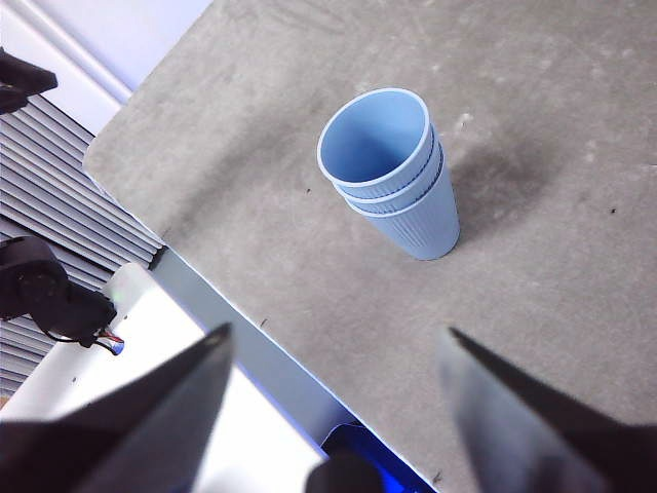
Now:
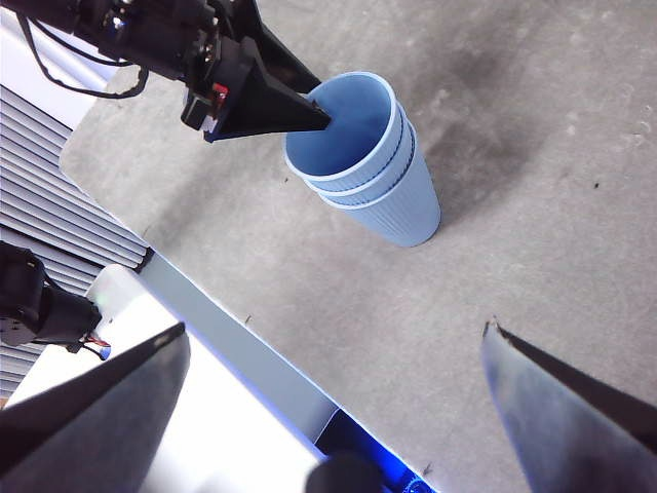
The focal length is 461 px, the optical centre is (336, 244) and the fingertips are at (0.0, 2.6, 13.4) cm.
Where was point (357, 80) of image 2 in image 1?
[392, 96]
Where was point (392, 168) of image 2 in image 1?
[421, 180]
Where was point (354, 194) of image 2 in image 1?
[383, 202]
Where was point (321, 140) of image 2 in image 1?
[354, 149]
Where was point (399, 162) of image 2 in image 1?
[428, 175]
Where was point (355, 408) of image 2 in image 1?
[367, 414]
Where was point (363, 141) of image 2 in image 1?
[396, 152]
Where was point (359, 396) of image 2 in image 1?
[372, 403]
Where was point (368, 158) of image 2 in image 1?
[400, 168]
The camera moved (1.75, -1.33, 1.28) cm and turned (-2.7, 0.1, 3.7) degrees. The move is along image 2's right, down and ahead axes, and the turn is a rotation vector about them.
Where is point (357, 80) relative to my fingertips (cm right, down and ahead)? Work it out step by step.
In image 1: (392, 96)
Lens distortion: small
Without the rotation = (392, 96) rotated by (2.7, -0.1, -3.7) degrees = (382, 68)
Disparity in x = 382 - 357 = 25 px
Pixels from centre = 382 - 336 = 46 px
Depth = (focal length * move right - pixels from centre * move ahead) / disparity = (461 * 1.75 - 46 * 1.28) / 25 = (806.75 - 58.88) / 25 = 747.87 / 25 = 29.9 cm
Right of the camera = (x - centre x) * depth / focal length = (357 - 336) * 29.9 / 461 = 1.4 cm
Down from the camera = (y - centre y) * depth / focal length = (80 - 244) * 29.9 / 461 = -10.6 cm
From the fingertips = (right, down, depth) - fingertips = (1.4, -10.6, 29.9) - (0.0, 2.6, 13.4) = (1.4, -13.2, 16.5) cm
Would the fingertips close on that exact spot? no
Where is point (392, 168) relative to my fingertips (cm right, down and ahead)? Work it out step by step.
In image 1: (421, 180)
Lens distortion: small
Without the rotation = (421, 180) rotated by (2.7, -0.1, -3.7) degrees = (416, 152)
Disparity in x = 416 - 392 = 24 px
Pixels from centre = 416 - 336 = 80 px
Depth = (focal length * move right - pixels from centre * move ahead) / disparity = (461 * 1.75 - 80 * 1.28) / 24 = (806.75 - 102.4) / 24 = 704.35 / 24 = 29.3 cm
Right of the camera = (x - centre x) * depth / focal length = (392 - 336) * 29.3 / 461 = 3.6 cm
Down from the camera = (y - centre y) * depth / focal length = (168 - 244) * 29.3 / 461 = -4.8 cm
From the fingertips = (right, down, depth) - fingertips = (3.6, -4.8, 29.3) - (0.0, 2.6, 13.4) = (3.6, -7.4, 15.9) cm
Would the fingertips close on that exact spot? no
